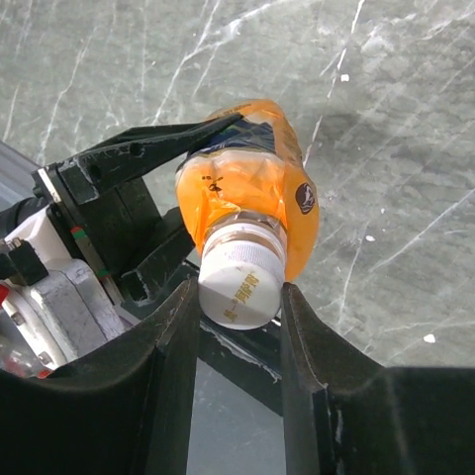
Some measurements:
Measured against the bottle and the white cap at (242, 267), the gripper tips sit closer to the white cap.
